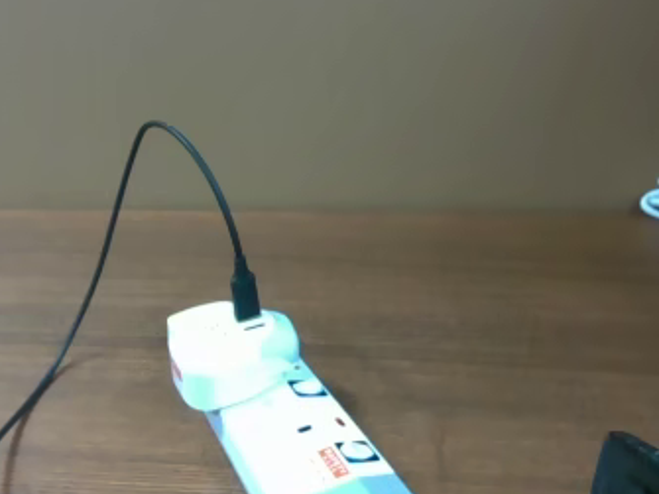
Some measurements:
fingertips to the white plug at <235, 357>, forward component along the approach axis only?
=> Approximately 0.207 m.
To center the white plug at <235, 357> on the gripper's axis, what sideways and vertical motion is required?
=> 0.029 m to the left, 0.132 m down.
